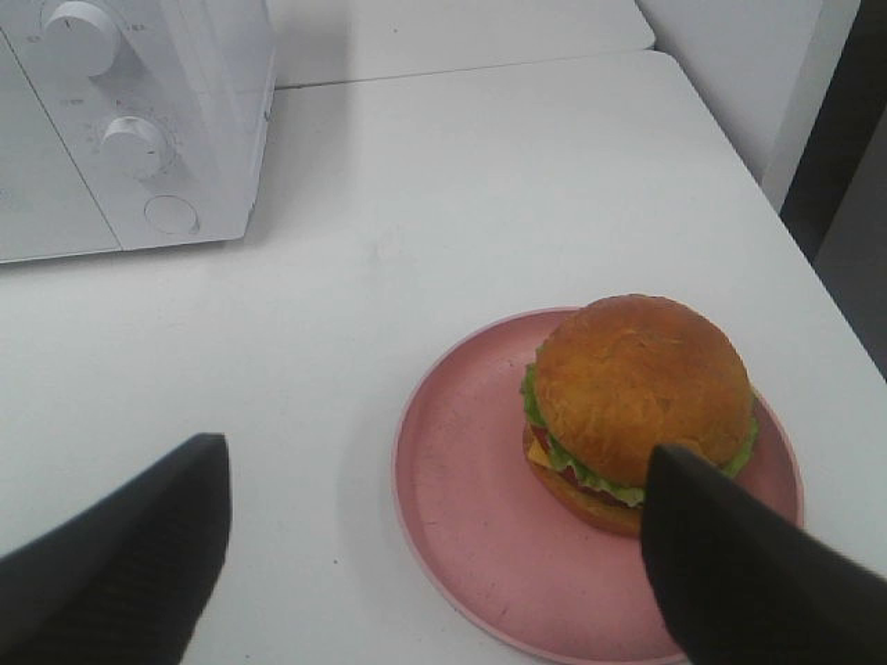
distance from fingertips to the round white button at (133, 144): 0.399m
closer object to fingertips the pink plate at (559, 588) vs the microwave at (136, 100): the pink plate
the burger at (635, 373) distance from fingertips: 0.208m
